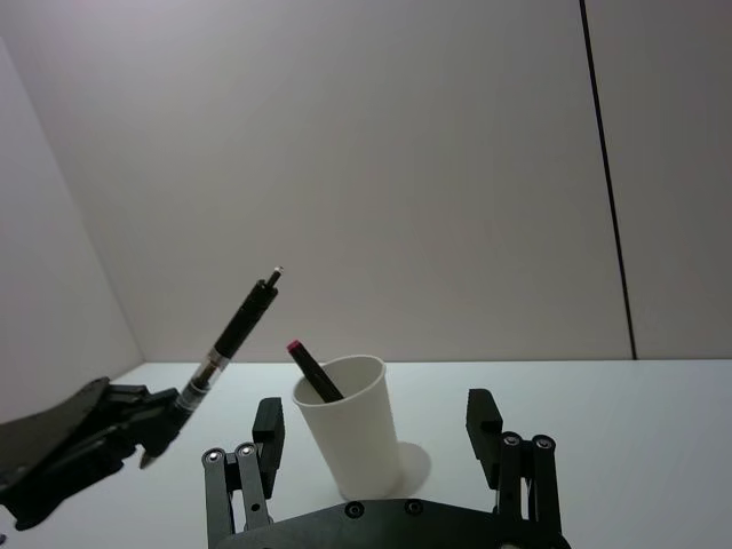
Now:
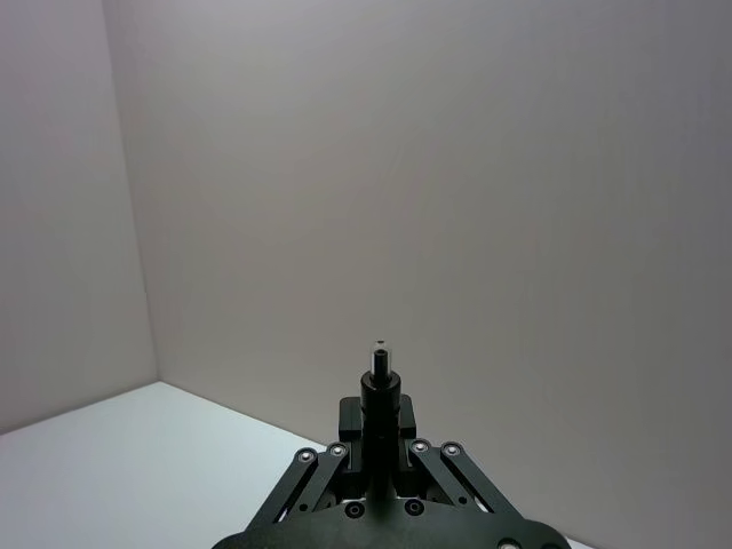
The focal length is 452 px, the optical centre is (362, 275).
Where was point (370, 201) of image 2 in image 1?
[282, 167]
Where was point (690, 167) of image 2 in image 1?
[470, 100]
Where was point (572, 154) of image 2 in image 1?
[405, 105]
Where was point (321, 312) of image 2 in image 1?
[267, 261]
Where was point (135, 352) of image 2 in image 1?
[119, 341]
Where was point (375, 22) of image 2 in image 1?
[254, 34]
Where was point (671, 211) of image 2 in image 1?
[468, 129]
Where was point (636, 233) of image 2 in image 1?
[453, 148]
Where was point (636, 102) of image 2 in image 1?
[432, 65]
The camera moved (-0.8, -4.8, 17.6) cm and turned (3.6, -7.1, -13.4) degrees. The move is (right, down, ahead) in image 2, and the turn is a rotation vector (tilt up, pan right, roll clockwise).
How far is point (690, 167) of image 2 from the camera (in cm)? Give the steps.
Same point in image 1: (470, 100)
Lens distortion: small
Without the rotation = (470, 100) rotated by (-3.6, 7.1, 13.4) degrees = (564, 162)
Shift in x = 564 - 690 = -126 px
Pixels from centre = 564 - 362 = 202 px
Depth = (focal length * move right - pixels from centre * move ahead) / shift = (452 * (-0.8) - 202 * 17.6) / (-126) = (-361.6 - 3555.2) / (-126) = -3916.8 / (-126) = 31.1 cm
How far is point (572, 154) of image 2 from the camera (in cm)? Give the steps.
Same point in image 1: (405, 105)
Lens distortion: small
Without the rotation = (405, 105) rotated by (-3.6, 7.1, 13.4) degrees = (496, 154)
Shift in x = 496 - 572 = -76 px
Pixels from centre = 496 - 362 = 134 px
Depth = (focal length * move right - pixels from centre * move ahead) / shift = (452 * (-0.8) - 134 * 17.6) / (-76) = (-361.6 - 2358.4) / (-76) = -2720 / (-76) = 35.8 cm
